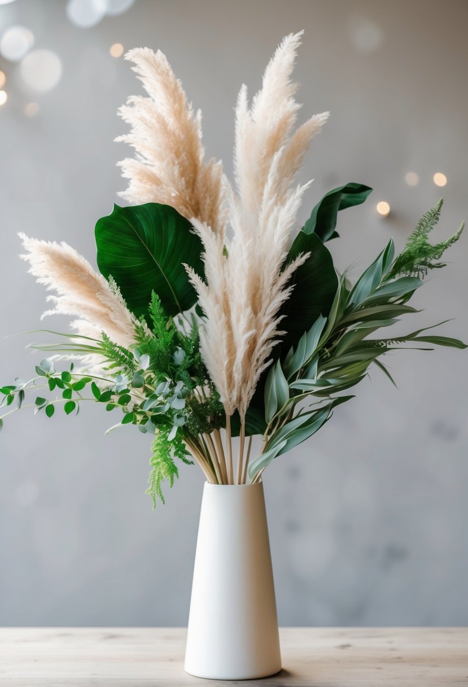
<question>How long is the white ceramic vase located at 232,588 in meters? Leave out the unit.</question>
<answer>0.240</answer>
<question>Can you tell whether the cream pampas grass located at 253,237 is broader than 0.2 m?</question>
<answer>Nope.</answer>
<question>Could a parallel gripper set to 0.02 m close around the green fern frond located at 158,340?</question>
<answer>Nope.</answer>
